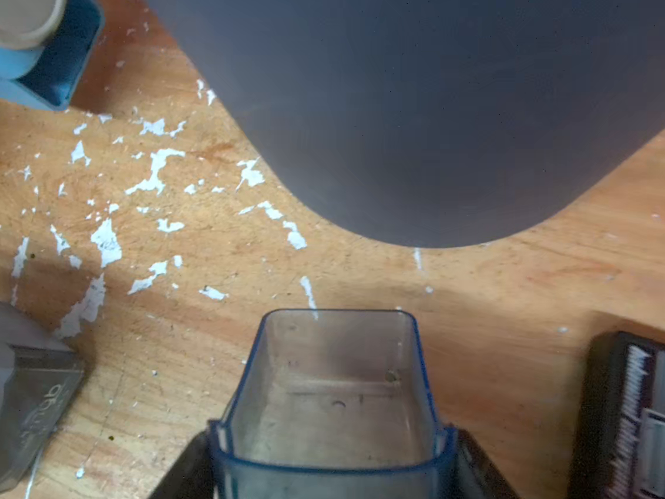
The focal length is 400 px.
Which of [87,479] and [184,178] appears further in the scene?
[184,178]

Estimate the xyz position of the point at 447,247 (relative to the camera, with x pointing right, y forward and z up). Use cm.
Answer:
(4.9, 16.8, 0.1)

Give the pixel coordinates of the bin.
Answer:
(453, 37)

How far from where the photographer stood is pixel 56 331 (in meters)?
0.191

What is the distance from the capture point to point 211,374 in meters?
0.174

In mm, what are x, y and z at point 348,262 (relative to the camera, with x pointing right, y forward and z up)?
(7, 178, -5)

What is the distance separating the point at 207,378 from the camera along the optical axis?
6.84 inches

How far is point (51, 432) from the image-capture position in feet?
0.574

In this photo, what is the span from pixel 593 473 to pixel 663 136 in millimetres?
137

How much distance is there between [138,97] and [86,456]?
17.3cm

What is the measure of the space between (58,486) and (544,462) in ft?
0.639

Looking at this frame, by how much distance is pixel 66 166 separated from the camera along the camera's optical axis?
0.219m

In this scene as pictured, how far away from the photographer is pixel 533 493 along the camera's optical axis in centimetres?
14.4

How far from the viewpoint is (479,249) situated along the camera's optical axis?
0.171 m

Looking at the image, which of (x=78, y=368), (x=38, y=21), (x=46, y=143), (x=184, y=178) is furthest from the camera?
(x=46, y=143)

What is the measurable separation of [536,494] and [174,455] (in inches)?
5.50

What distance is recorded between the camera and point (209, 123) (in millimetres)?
212

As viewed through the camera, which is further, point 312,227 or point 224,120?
point 224,120

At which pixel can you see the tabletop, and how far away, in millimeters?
(637, 228), 163 millimeters
